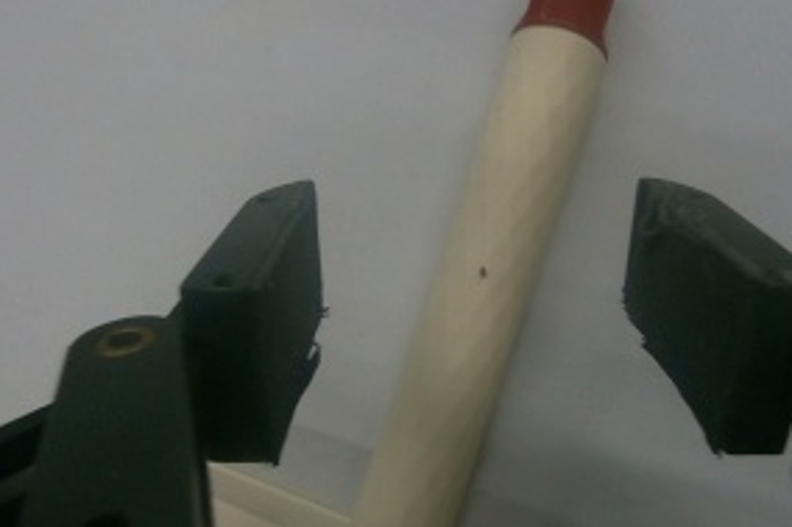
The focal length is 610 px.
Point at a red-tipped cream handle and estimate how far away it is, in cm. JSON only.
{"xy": [534, 135], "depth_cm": 13.1}
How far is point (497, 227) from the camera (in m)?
0.127
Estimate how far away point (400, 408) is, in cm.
12.5
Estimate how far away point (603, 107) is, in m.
0.152
